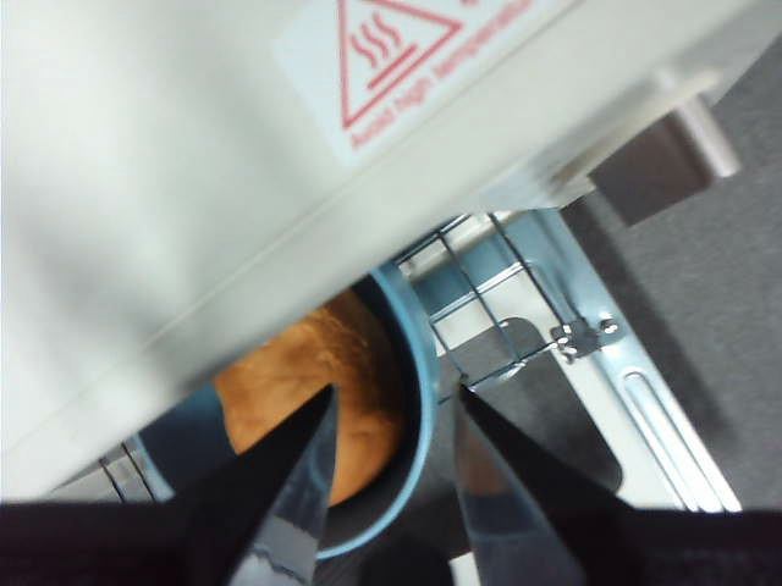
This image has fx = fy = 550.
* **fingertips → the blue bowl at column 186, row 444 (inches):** 4.7
